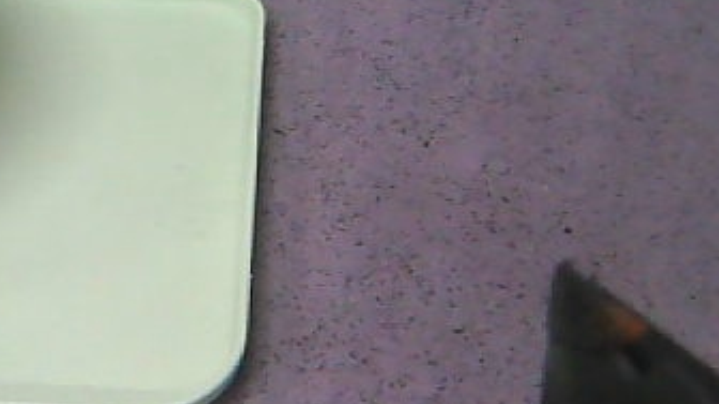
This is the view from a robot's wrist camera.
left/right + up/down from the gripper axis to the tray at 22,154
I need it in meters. 0.093 meters to the left; 0.110 meters down
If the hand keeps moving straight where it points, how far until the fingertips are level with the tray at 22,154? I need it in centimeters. About 30.3 centimeters
